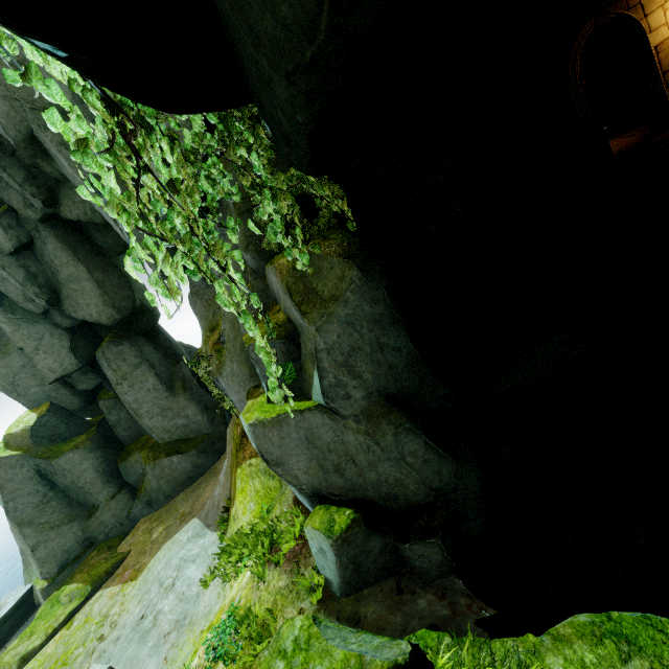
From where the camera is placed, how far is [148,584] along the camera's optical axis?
946 centimetres

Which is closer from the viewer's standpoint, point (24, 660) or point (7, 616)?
point (24, 660)

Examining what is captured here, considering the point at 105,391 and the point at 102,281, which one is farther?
the point at 105,391

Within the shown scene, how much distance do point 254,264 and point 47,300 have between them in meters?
11.2

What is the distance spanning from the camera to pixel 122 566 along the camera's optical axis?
1125cm

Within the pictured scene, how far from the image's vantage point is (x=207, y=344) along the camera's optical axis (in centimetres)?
1006

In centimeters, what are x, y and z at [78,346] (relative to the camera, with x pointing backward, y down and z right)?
(-1420, 51, -1085)

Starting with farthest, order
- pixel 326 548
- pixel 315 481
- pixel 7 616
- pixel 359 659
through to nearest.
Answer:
pixel 7 616
pixel 315 481
pixel 326 548
pixel 359 659

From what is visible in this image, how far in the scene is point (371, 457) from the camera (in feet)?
16.3

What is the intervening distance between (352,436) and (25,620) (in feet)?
59.3

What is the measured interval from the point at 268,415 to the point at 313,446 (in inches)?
33.9

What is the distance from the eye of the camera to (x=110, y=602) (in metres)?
9.81

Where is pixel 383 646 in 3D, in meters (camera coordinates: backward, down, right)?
(-3.94, 3.68, 0.57)

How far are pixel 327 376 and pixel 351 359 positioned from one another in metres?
0.44

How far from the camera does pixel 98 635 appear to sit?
348 inches

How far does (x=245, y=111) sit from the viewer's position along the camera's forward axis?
14.5 feet

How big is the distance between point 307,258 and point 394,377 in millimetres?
2101

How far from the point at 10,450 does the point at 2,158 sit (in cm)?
1118

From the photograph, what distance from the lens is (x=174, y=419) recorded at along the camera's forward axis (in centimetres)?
1431

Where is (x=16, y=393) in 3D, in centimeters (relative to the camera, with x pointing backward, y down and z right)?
(-1472, 260, -1401)

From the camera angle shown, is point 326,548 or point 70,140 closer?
point 70,140

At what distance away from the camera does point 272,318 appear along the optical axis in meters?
5.79

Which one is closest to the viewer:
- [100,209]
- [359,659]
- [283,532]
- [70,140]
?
[70,140]
